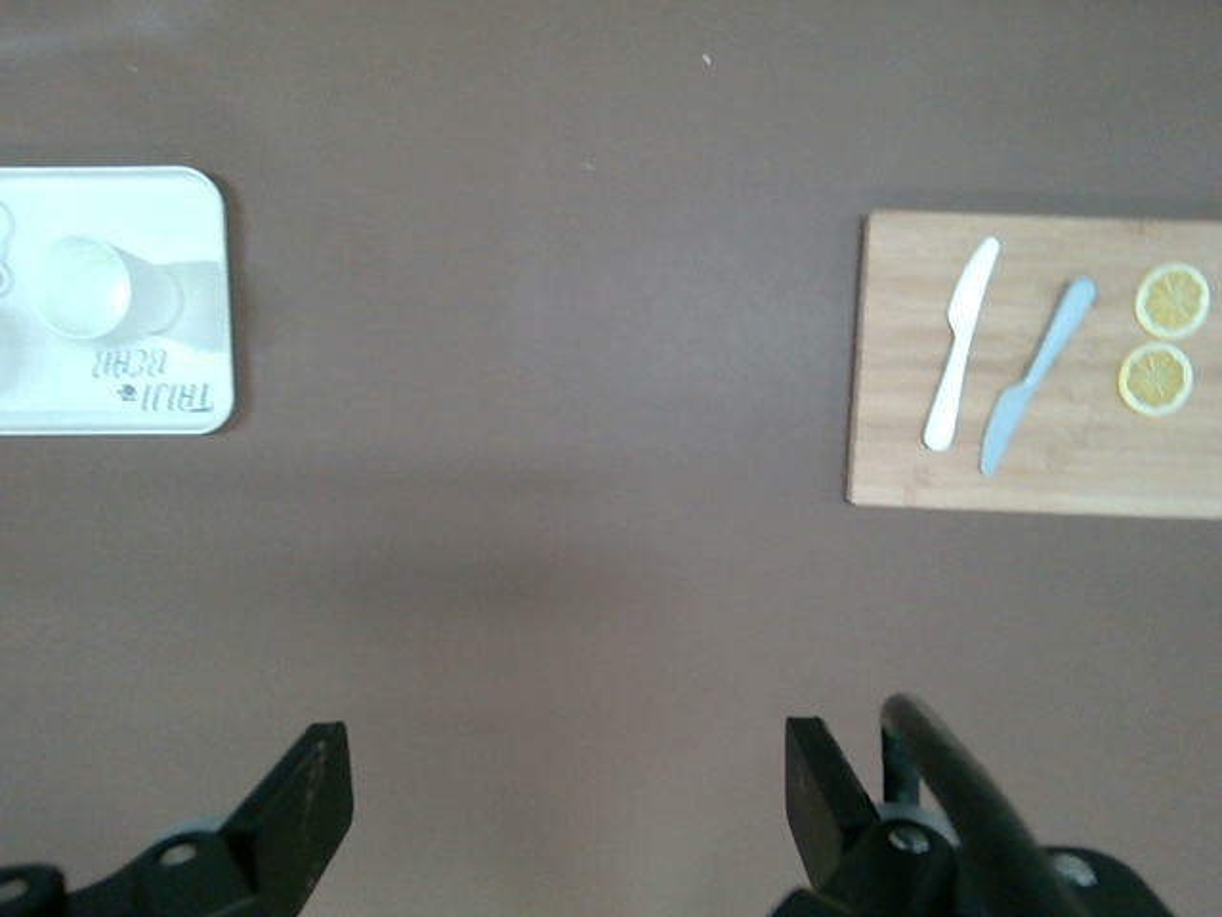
To pick up the cup, how wide is it across (centimetres)?
Answer: 10.9 cm.
What is the depth value of the cup (centimetres)?
Answer: 62.0 cm.
